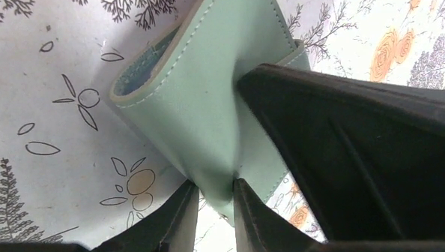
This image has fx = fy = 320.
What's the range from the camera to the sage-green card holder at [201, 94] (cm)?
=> 11.6 centimeters
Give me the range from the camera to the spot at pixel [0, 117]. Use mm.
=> 87 millimeters
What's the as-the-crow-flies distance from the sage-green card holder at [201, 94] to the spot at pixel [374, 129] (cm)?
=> 6.1 centimeters
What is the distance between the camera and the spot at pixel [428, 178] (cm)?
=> 10.4 centimeters
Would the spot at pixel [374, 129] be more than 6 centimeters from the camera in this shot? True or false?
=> true
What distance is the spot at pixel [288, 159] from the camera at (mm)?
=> 124 millimeters
